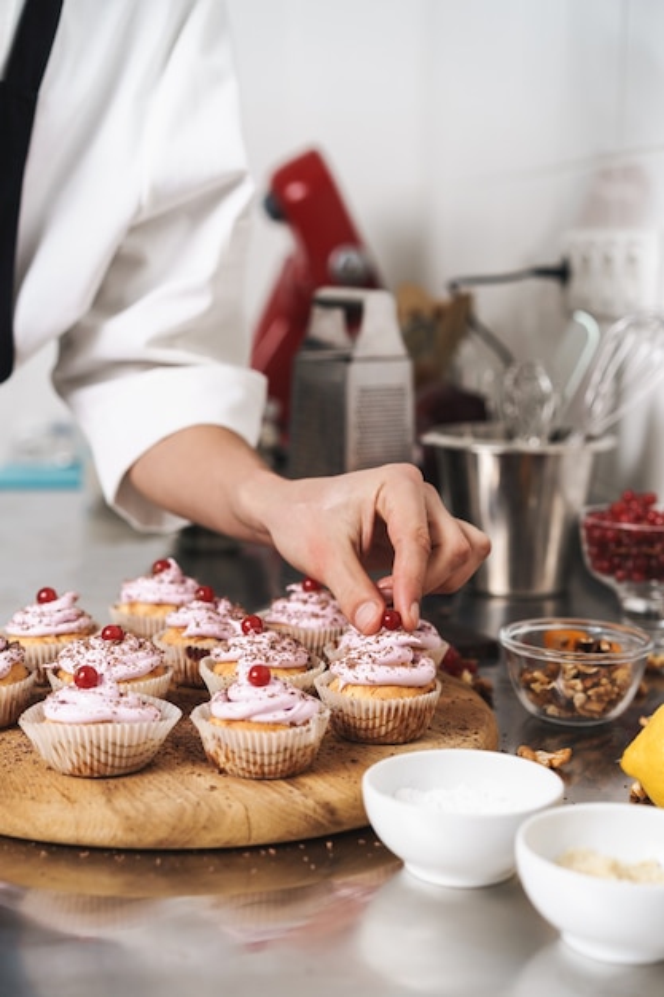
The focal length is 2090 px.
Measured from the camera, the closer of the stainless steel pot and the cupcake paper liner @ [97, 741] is the cupcake paper liner.
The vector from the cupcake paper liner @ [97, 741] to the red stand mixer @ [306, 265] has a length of 1.39 meters.
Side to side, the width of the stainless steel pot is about 0.16 meters.
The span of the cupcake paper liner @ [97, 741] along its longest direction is 0.08 meters.
